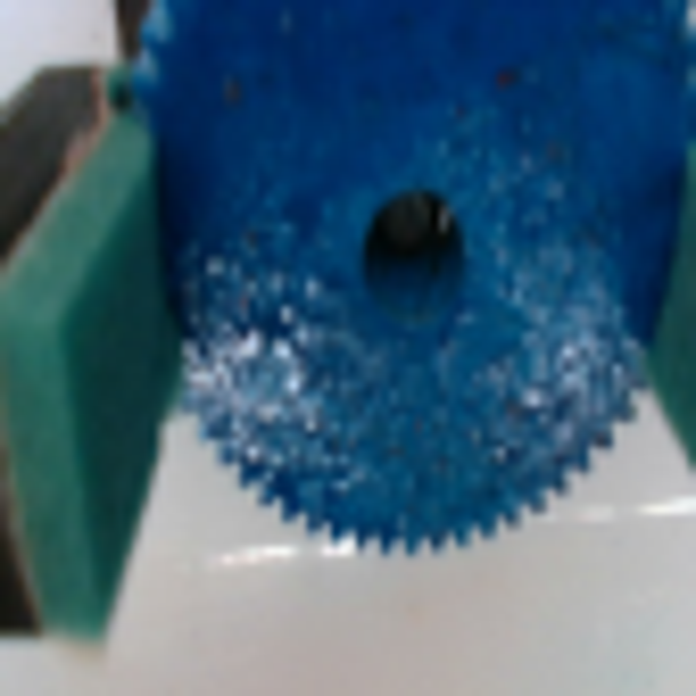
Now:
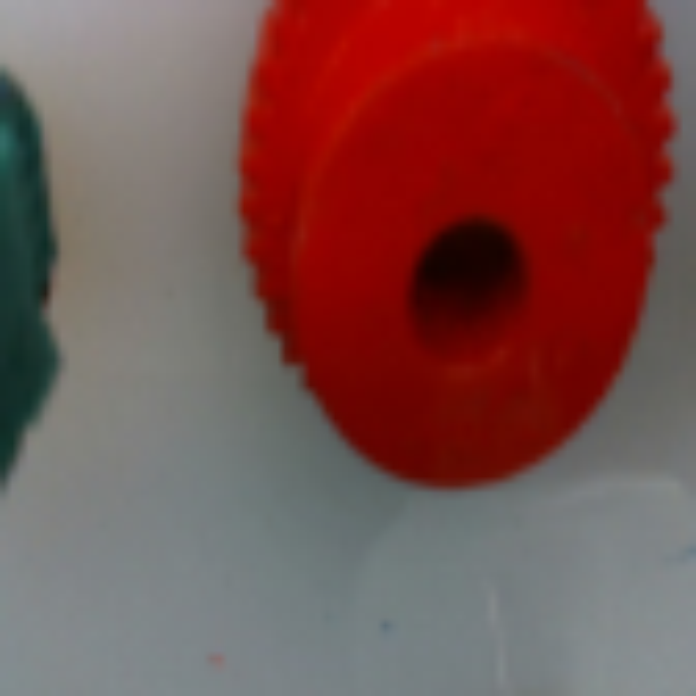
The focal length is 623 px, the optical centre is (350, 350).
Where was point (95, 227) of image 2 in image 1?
out of view
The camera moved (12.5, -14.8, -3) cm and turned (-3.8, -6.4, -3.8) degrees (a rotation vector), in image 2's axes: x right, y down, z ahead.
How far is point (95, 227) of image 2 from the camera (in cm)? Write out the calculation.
Same point in image 1: out of view, so can't triangulate
Depth by eye: about 21.1 cm
